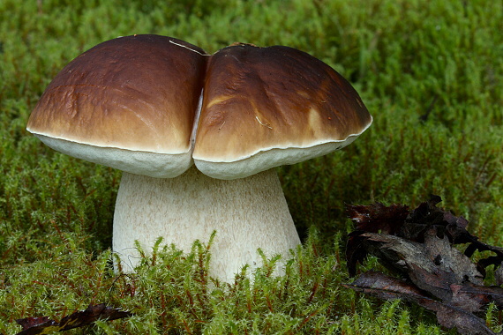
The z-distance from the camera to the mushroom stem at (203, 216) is 30 centimetres.
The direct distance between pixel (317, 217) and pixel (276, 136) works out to 13 centimetres.
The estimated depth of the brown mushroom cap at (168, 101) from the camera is 26 centimetres.
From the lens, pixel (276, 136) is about 26 centimetres away.
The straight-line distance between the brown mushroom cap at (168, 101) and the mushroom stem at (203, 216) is 6 centimetres.
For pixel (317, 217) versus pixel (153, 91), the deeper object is pixel (317, 217).
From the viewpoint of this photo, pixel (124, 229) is 31 centimetres away.
